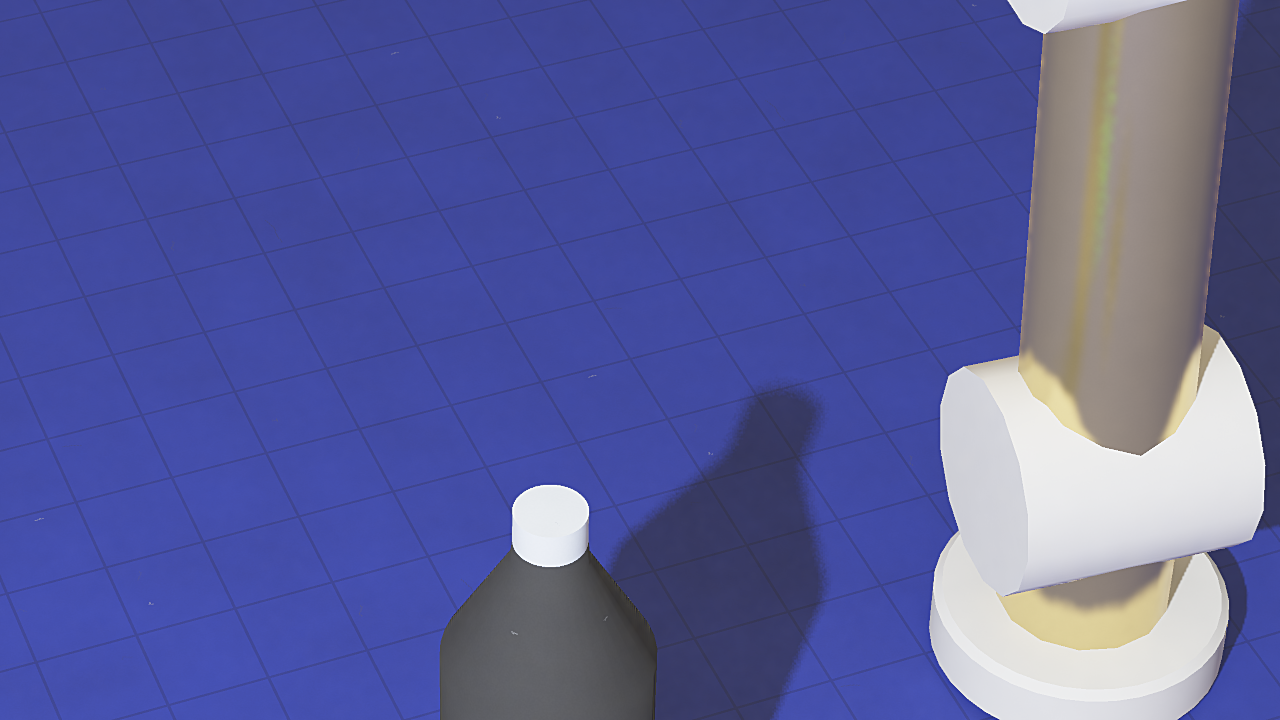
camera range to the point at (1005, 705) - 1.91 m.
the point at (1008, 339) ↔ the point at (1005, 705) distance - 0.28 m.
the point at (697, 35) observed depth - 2.32 m.
